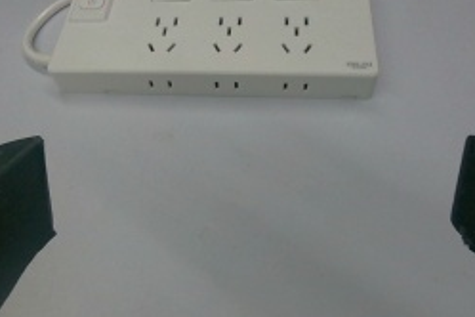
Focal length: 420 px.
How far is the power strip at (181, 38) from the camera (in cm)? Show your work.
Real span: about 21.0 cm
Opposite edges: (60, 38), (372, 38)
Span in pixels = 372 - 60 = 312 px
Depth = focal length * real span / span in pixels = 420 * 21.0 / 312 = 28.3 cm
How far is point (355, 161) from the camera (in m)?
0.245
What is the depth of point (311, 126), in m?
0.260
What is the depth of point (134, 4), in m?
0.299
